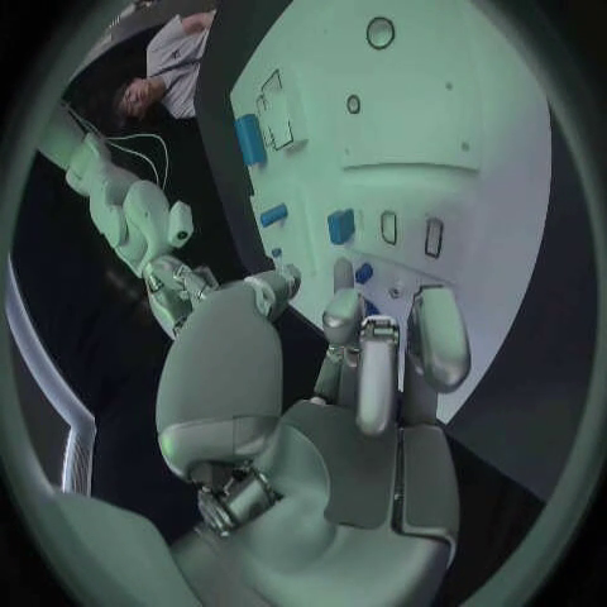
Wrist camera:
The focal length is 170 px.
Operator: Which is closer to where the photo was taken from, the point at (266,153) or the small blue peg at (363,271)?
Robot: The small blue peg at (363,271), I think.
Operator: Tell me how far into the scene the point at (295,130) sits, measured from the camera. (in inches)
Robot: It's roughly 5.3 in from the lens.
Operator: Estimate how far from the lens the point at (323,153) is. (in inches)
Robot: It's roughly 5.4 in from the lens.
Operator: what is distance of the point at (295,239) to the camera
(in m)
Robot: Depth: 0.228 m.
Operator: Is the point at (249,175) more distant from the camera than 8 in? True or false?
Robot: true
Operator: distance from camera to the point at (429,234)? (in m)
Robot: It's 0.100 m away.
